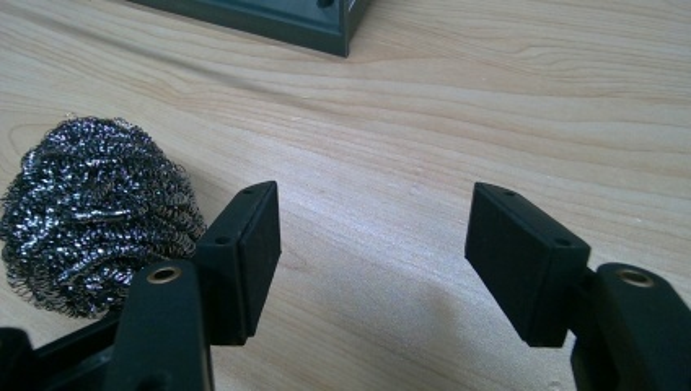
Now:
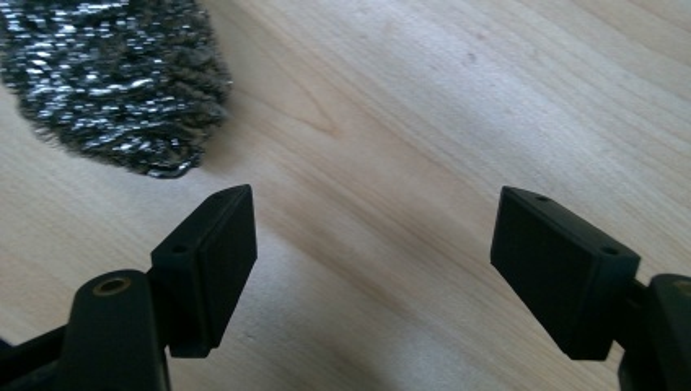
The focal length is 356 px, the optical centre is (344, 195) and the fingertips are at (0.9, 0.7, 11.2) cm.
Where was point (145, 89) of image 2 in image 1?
[124, 218]
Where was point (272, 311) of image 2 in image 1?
out of view
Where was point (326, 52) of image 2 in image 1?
[289, 205]
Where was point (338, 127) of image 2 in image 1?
[308, 263]
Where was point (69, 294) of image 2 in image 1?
out of view
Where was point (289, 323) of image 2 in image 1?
out of view
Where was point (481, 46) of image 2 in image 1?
[421, 180]
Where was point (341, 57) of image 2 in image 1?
[303, 206]
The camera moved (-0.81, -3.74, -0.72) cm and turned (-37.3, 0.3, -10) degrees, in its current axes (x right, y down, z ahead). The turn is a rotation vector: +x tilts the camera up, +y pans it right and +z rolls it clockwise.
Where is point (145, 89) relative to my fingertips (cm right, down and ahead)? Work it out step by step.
In image 1: (124, 218)
Lens distortion: small
Without the rotation = (124, 218) rotated by (37.3, -0.3, 10) degrees = (90, -96)
Disparity in y = -96 - 89 = -185 px
Pixels from centre = -96 - 195 = -291 px
Depth = (focal length * move down - pixels from centre * move ahead) / disparity = (356 * (-3.74) - (-291) * (-0.72)) / (-185) = (-1331.44 - 209.52) / (-185) = -1540.96 / (-185) = 8.3 cm
Right of the camera = (x - centre x) * depth / focal length = (145 - 344) * 8.3 / 356 = -4.6 cm
Down from the camera = (y - centre y) * depth / focal length = (89 - 195) * 8.3 / 356 = -2.5 cm
Offset = (right, down, depth) - fingertips = (-4.6, -2.5, 8.3) - (0.9, 0.7, 11.2) = (-5.5, -3.2, -2.9) cm
Is that point where the fingertips would close? no
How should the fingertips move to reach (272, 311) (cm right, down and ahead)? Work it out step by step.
In image 1: out of view, so can't triangulate
Depth by eye: about 13.1 cm
Right of the camera = (x - centre x) * depth / focal length = (272 - 344) * 13.1 / 356 = -2.6 cm
Down from the camera = (y - centre y) * depth / focal length = (311 - 195) * 13.1 / 356 = 4.3 cm
Offset = (right, down, depth) - fingertips = (-2.6, 4.3, 13.1) - (0.9, 0.7, 11.2) = (-3.5, 3.6, 1.9) cm
Is that point where the fingertips would close? no
